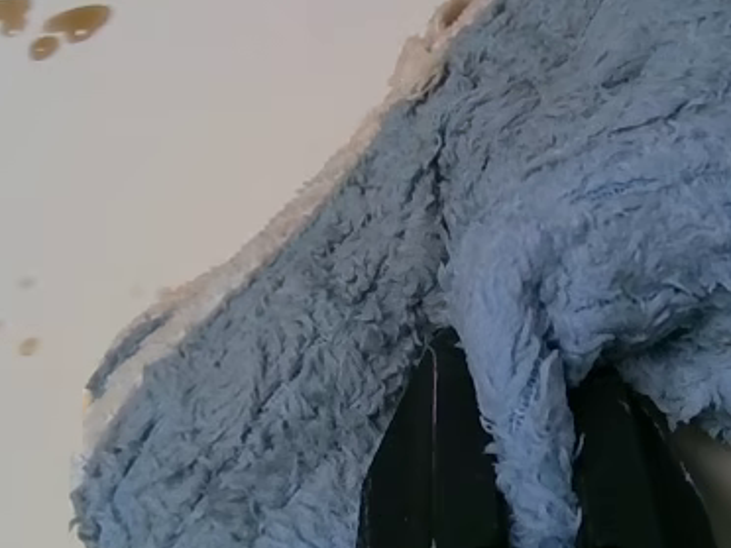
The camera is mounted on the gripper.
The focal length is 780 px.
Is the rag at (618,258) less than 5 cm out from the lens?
no

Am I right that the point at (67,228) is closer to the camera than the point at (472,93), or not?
no

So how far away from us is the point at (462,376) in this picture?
around 10.0 cm

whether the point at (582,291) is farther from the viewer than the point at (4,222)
no

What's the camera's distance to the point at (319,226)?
around 11.3 cm

